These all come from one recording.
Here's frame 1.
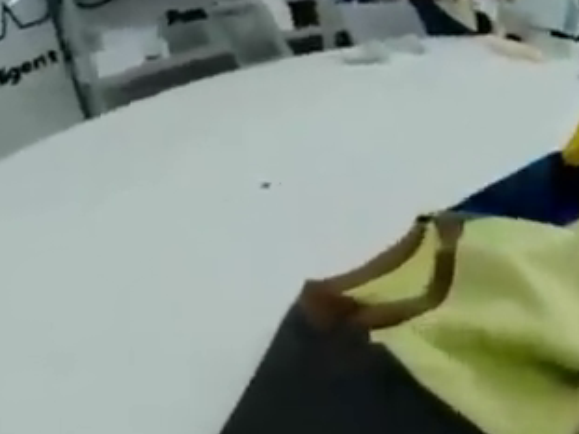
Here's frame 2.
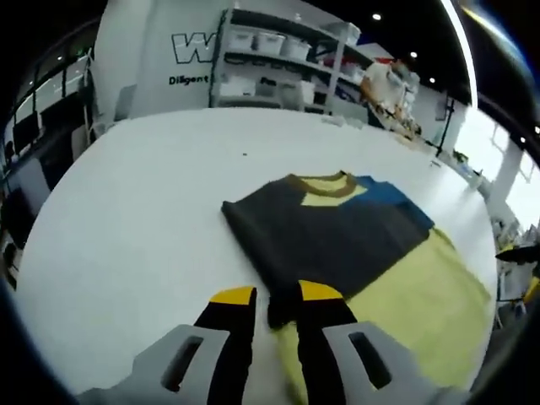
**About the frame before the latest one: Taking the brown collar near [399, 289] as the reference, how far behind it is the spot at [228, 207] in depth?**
Something like 12.7 centimetres.

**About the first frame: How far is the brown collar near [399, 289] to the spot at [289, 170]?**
~21.1 centimetres

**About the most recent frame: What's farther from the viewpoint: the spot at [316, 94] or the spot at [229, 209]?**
That's the spot at [316, 94].

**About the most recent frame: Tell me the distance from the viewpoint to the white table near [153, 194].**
Estimated at 21.2 centimetres.

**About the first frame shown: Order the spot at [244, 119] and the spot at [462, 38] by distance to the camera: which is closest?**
The spot at [244, 119], by the look of it.

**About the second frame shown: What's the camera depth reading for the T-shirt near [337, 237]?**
19.0 centimetres.

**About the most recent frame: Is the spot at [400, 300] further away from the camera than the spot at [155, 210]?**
Nope

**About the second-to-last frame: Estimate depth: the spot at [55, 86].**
Its depth is about 201.8 centimetres.

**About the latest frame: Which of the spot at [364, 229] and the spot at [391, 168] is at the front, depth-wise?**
It's the spot at [364, 229].

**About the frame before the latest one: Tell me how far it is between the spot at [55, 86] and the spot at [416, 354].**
~250.0 centimetres

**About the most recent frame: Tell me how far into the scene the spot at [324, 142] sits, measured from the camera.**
Somewhere near 50.4 centimetres.

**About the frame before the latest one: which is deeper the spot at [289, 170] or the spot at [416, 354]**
the spot at [289, 170]

